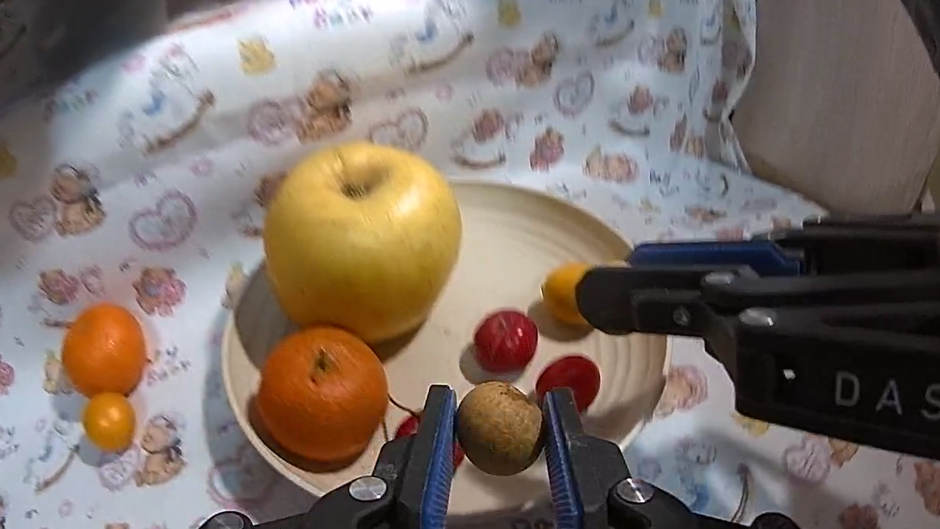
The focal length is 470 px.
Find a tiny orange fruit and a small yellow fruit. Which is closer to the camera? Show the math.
Tiny orange fruit: pixel (106, 415), depth ≈ 15.0 cm
Small yellow fruit: pixel (558, 290), depth ≈ 20.9 cm
Comparison: 15.0 < 20.9
Closer to the camera: tiny orange fruit
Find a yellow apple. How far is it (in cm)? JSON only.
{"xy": [362, 235], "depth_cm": 16.5}
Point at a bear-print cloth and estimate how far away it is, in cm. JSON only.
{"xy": [127, 183], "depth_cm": 16.4}
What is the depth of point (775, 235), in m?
0.130
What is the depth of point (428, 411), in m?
0.104
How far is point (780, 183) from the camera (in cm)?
37.9
